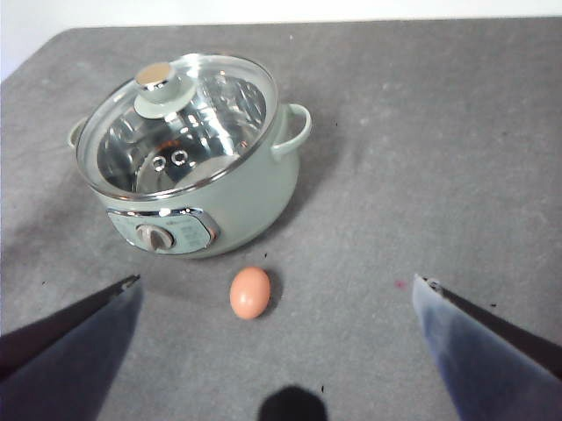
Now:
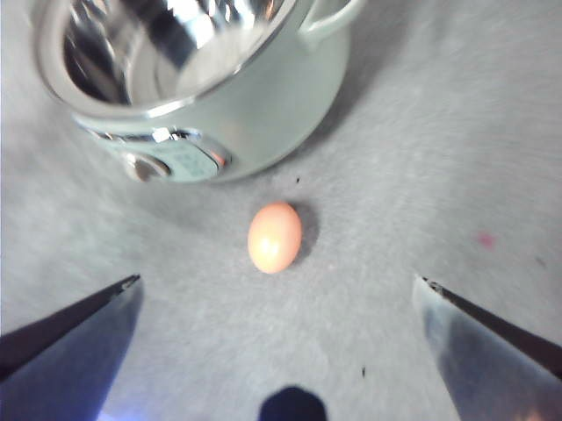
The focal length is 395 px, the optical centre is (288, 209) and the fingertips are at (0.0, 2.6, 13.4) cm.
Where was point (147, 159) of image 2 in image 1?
[160, 230]
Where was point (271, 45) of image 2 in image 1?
[253, 155]
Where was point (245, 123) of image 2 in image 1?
[233, 206]
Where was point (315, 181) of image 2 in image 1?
[279, 255]
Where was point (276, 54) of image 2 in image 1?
[256, 160]
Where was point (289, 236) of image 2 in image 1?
[261, 290]
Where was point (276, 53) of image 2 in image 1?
[256, 160]
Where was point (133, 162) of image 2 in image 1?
[148, 233]
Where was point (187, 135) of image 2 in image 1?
[193, 211]
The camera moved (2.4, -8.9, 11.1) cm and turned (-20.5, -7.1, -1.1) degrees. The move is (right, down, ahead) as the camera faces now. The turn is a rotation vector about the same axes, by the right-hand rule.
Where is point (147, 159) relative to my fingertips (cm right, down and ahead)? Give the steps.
In image 1: (160, 230)
Lens distortion: small
Without the rotation = (160, 230) rotated by (20.5, 7.1, 1.1) degrees = (209, 84)
Shift in y = 84 − 159 = -75 px
Pixels from centre = 84 − 209 = -125 px
Depth = (focal length × move down − pixels from centre × move ahead) ÷ shift = (395 × (-8.9) − (-125) × 11.1) ÷ (-75) = (-3515.5 − (-1387.5)) ÷ (-75) = -2128 ÷ (-75) = 28.4 cm
Right of the camera = (x − centre x) × depth ÷ focal length = (147 − 288) × 28.4 ÷ 395 = -10.1 cm
Down from the camera = (y − centre y) × depth ÷ focal length = (159 − 209) × 28.4 ÷ 395 = -3.6 cm
From the fingertips = (right, down, depth) − fingertips = (-10.1, -3.6, 28.4) − (0.0, 2.6, 13.4) = (-10.1, -6.2, 15.0) cm
If I closed now, would that point be between the fingertips? no
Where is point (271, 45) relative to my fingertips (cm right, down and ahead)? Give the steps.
In image 1: (253, 155)
Lens distortion: small
Without the rotation = (253, 155) rotated by (20.5, 7.1, 1.1) degrees = (304, -4)
Shift in y = -4 − 45 = -49 px
Pixels from centre = -4 − 209 = -213 px
Depth = (focal length × move down − pixels from centre × move ahead) ÷ shift = (395 × (-8.9) − (-213) × 11.1) ÷ (-49) = (-3515.5 − (-2364.3)) ÷ (-49) = -1151.2 ÷ (-49) = 23.5 cm
Right of the camera = (x − centre x) × depth ÷ focal length = (271 − 288) × 23.5 ÷ 395 = -1.0 cm
Down from the camera = (y − centre y) × depth ÷ focal length = (45 − 209) × 23.5 ÷ 395 = -9.8 cm
From the fingertips = (right, down, depth) − fingertips = (-1.0, -9.8, 23.5) − (0.0, 2.6, 13.4) = (-1.0, -12.4, 10.1) cm
If I closed now, would that point be between the fingertips? no
